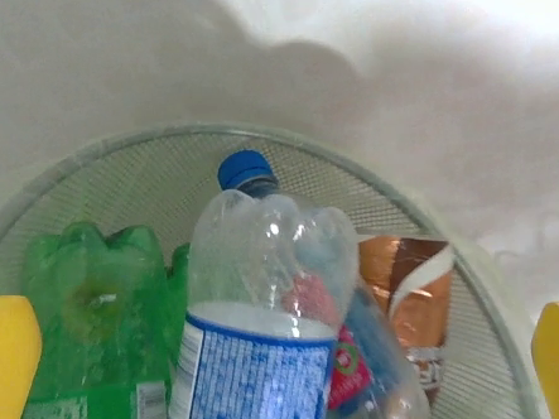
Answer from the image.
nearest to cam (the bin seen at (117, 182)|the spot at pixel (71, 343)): The spot at pixel (71, 343).
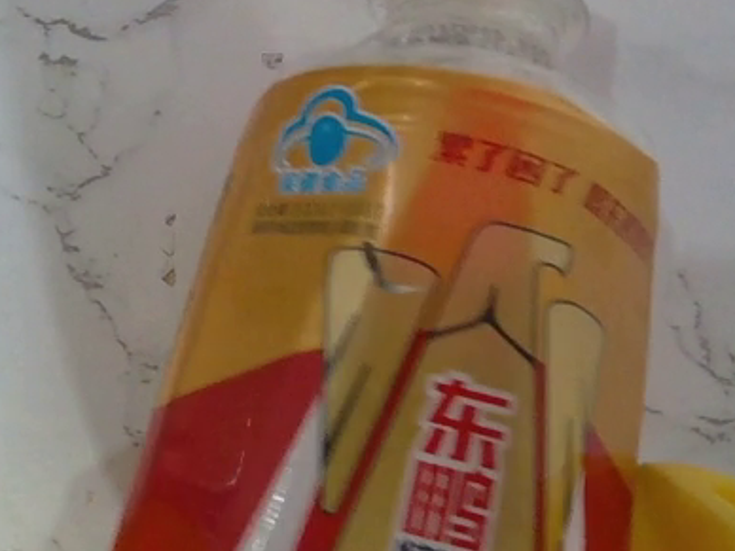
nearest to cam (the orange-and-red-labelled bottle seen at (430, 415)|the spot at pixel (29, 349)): The orange-and-red-labelled bottle seen at (430, 415).
